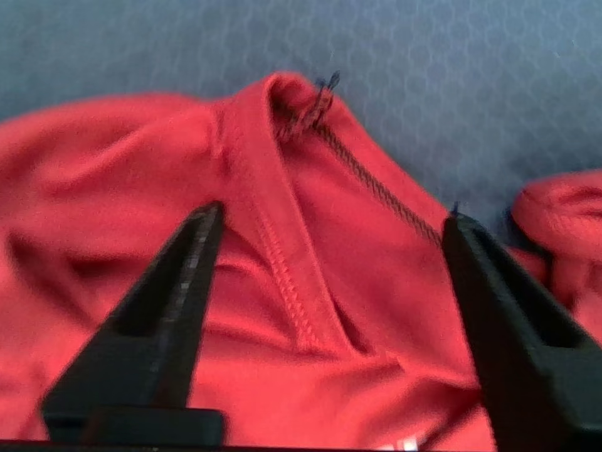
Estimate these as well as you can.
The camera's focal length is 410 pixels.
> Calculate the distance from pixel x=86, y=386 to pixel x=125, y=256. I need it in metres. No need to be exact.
The estimated distance from pixel x=125, y=256 to pixel x=86, y=386 is 0.06 meters.
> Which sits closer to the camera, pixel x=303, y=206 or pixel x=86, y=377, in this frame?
Between pixel x=303, y=206 and pixel x=86, y=377, the lens is nearest to pixel x=86, y=377.
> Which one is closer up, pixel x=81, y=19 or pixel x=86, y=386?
Of pixel x=86, y=386 and pixel x=81, y=19, the one nearer the lens is pixel x=86, y=386.
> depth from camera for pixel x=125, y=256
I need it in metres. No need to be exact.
From the lens, pixel x=125, y=256 is about 0.12 meters away.
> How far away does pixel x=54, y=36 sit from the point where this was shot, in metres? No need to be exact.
Pixel x=54, y=36 has a depth from the camera of 0.11 meters.
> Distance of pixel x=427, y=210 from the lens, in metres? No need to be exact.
Looking through the camera, pixel x=427, y=210 is about 0.13 meters away.
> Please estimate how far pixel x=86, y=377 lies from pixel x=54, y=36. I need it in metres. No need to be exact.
From pixel x=86, y=377 to pixel x=54, y=36 it is 0.10 meters.
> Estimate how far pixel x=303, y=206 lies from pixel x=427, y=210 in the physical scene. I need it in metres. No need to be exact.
The estimated distance from pixel x=303, y=206 to pixel x=427, y=210 is 0.04 meters.
